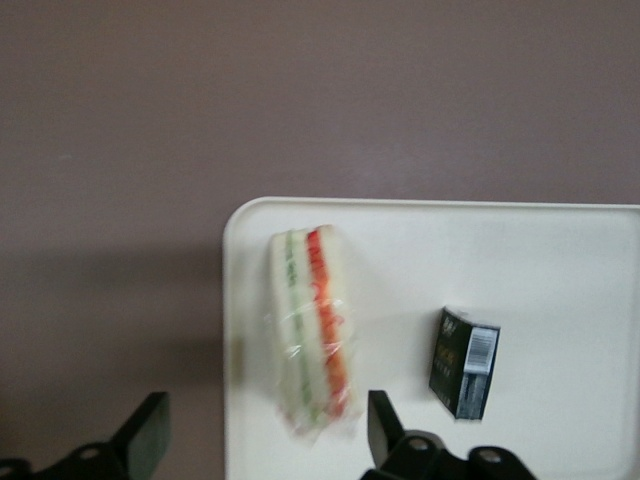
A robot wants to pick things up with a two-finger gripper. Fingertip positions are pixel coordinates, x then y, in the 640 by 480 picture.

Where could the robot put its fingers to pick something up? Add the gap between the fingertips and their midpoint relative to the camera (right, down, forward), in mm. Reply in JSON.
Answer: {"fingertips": [[418, 352], [496, 365]], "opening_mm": 68, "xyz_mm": [110, 93, 314]}

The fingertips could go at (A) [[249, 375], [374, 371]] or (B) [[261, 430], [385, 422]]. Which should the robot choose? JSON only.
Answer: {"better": "A", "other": "slips"}

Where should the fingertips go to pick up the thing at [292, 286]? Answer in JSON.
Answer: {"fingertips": [[256, 333], [361, 324]]}

